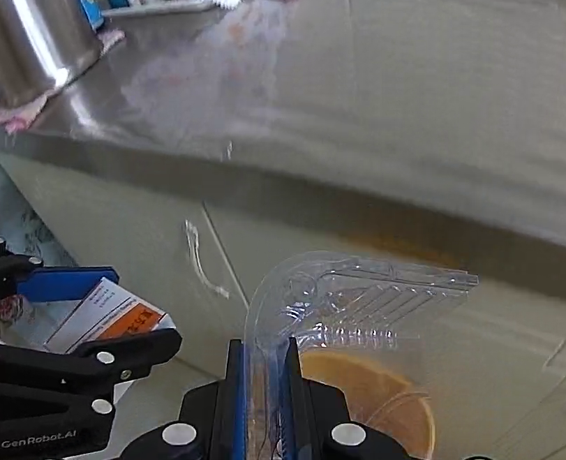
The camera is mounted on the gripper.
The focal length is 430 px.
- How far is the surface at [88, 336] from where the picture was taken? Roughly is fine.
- 0.17 metres
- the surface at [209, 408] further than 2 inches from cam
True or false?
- true
